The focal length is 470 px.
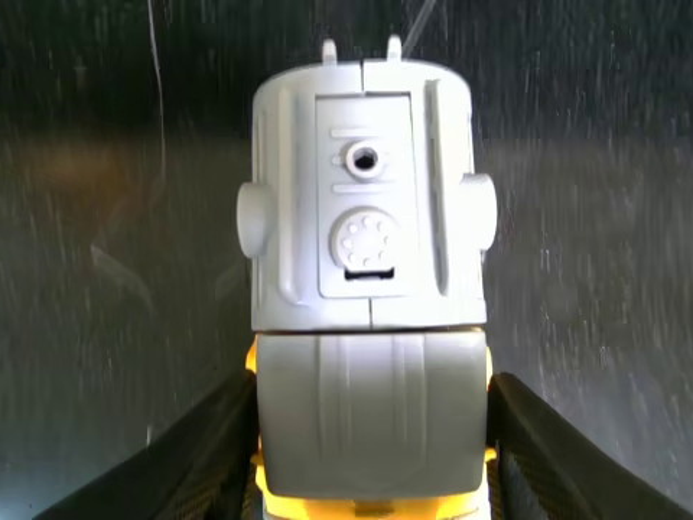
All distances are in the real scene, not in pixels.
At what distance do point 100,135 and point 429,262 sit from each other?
0.124 m

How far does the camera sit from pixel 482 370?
0.083m

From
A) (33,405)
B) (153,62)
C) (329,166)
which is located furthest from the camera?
(153,62)

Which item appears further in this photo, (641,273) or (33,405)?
(641,273)

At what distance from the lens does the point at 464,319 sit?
0.083 metres

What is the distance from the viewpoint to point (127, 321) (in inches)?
5.67

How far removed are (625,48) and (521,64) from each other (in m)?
0.044

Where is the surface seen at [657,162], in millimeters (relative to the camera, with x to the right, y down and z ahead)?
(116, -36, 173)

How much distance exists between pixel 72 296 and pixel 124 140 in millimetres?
52

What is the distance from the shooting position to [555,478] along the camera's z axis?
0.063 meters

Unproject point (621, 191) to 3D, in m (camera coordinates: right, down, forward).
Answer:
(0.100, -0.025, 0.170)

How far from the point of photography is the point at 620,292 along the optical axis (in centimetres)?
16.3

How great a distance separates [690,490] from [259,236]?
0.165m

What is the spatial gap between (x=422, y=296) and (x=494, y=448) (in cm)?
3.0

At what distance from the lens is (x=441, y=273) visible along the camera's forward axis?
0.083 m

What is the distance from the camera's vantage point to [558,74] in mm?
175

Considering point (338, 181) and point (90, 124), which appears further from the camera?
point (90, 124)

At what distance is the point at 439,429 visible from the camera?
0.081 m

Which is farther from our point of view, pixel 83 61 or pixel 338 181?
pixel 83 61

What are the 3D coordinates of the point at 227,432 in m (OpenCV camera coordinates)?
(-0.019, 0.027, 0.074)

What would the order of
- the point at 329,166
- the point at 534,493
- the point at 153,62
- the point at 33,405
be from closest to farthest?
the point at 534,493
the point at 329,166
the point at 33,405
the point at 153,62

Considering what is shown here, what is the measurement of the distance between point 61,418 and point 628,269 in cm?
19.1

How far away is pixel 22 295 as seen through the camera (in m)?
0.142
